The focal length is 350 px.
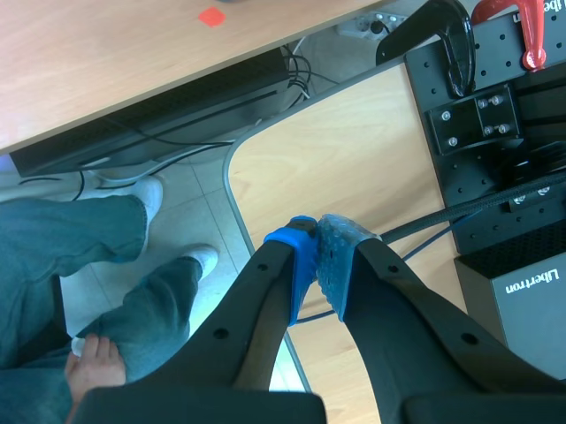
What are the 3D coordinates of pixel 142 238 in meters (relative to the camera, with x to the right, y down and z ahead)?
(-0.386, 0.052, 0.936)

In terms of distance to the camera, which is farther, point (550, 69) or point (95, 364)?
point (95, 364)

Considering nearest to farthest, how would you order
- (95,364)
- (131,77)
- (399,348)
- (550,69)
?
(399,348) < (550,69) < (131,77) < (95,364)

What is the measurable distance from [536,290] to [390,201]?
0.583 feet

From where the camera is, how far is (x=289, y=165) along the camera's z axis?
404mm

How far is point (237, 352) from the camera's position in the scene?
0.064 m

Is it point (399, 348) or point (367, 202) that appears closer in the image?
point (399, 348)

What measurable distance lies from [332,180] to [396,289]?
1.096 ft

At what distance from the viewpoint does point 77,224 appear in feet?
2.647

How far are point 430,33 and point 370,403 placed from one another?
0.476 meters

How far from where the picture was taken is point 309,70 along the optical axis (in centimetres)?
103.4

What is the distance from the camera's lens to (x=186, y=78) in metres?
0.398

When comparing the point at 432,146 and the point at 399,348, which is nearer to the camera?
the point at 399,348

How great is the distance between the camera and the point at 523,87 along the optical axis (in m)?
0.320

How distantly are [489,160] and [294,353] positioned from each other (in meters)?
0.337

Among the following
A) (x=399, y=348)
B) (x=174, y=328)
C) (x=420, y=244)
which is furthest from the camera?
(x=174, y=328)

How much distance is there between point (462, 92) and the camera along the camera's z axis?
14.94 inches

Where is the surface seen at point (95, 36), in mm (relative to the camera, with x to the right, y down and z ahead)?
(-212, -204, 383)

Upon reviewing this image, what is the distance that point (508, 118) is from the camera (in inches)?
13.56

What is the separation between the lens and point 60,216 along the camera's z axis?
0.778 m

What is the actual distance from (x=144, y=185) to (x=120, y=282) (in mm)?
351

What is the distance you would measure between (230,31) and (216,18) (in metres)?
0.021

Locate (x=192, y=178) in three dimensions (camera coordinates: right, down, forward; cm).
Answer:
(-29.7, -12.8, 110.6)
